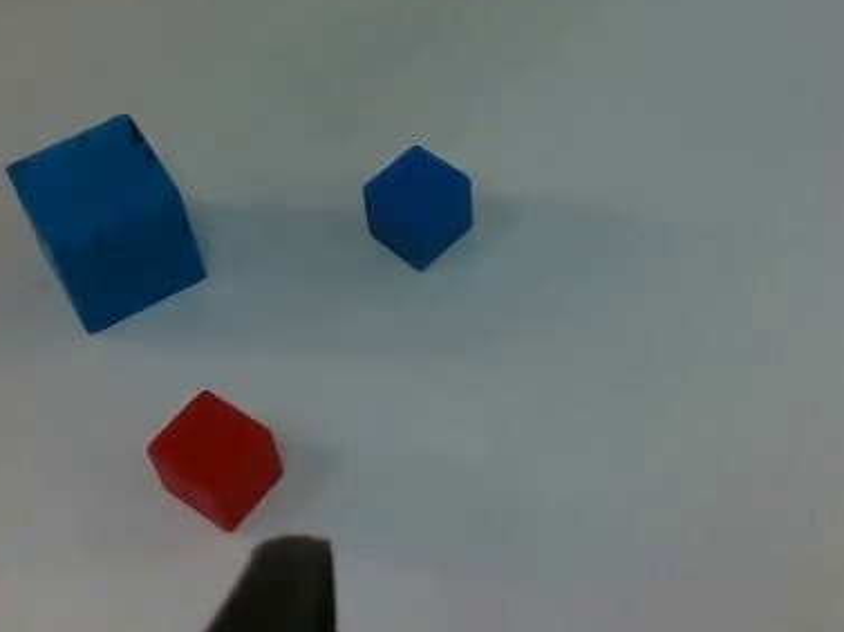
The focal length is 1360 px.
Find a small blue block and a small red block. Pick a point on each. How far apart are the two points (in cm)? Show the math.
Small blue block: pixel (104, 205), depth ≈ 47.6 cm
Small red block: pixel (218, 458), depth ≈ 43.3 cm
Offset in the image plane ≈ 9.4 cm
Depth offset = 47.6 − 43.3 = 4.3 cm
Straight-line distance = √(offset in the image plane² + depth offset²) = √(9.4² + 4.3²) = 10.3 cm
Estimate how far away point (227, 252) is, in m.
0.524
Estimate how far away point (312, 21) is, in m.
0.608
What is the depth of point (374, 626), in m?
0.419
